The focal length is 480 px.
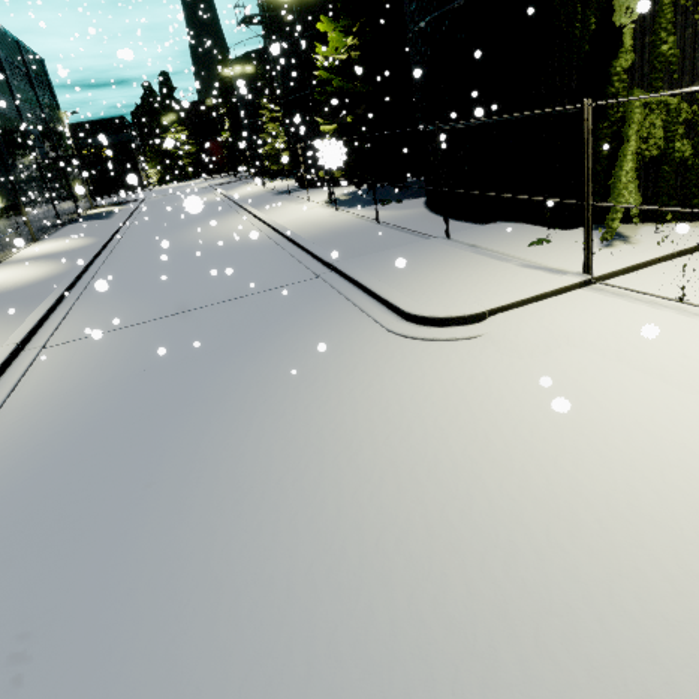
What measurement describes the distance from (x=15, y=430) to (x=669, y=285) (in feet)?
35.3

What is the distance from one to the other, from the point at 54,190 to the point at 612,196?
1676 inches

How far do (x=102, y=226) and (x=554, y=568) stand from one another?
3812 centimetres

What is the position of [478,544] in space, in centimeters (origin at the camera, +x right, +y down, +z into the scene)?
(108, 161, 419)

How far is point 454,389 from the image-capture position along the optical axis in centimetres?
641

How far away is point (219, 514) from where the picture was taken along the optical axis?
5086 millimetres

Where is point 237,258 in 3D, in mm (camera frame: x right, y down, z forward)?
(-3847, -3201, 16286)

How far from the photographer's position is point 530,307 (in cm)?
809

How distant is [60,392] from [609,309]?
30.6ft

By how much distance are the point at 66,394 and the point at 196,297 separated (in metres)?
4.81

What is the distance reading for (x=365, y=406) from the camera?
641 cm

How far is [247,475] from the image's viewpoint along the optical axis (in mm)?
5571

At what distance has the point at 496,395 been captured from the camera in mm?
6105

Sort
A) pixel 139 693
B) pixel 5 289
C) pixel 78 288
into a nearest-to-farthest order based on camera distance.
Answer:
pixel 139 693 < pixel 78 288 < pixel 5 289

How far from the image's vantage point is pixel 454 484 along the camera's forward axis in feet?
16.0

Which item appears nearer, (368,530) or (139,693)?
(139,693)

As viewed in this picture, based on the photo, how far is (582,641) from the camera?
336cm

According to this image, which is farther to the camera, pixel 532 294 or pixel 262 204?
pixel 262 204

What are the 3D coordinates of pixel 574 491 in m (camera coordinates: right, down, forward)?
(2.06, 1.28, 4.51)

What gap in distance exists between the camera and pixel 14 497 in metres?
5.99

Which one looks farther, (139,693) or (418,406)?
(418,406)

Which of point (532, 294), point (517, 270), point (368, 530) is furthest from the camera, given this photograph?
point (517, 270)

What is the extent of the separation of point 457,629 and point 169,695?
6.68ft
